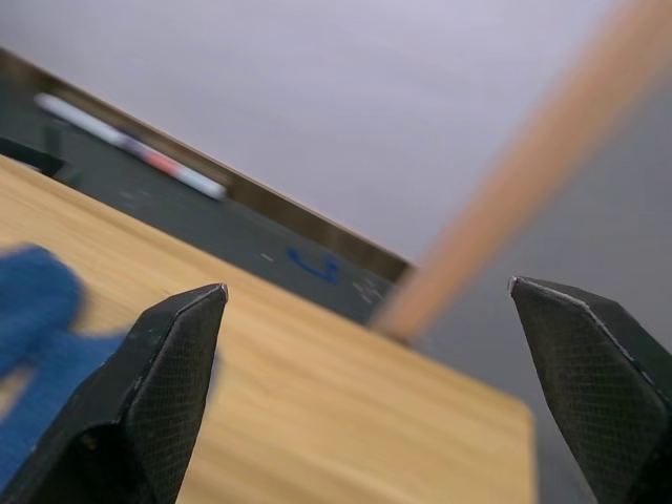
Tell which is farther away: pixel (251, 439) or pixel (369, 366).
Pixel (369, 366)
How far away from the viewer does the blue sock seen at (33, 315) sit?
23.2 centimetres
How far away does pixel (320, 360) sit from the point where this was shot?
27.7 centimetres
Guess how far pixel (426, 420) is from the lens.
27.3 centimetres
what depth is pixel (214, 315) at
9.6 centimetres
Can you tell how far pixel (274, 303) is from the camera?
29.5 centimetres
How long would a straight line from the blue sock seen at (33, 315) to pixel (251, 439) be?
14.3 centimetres
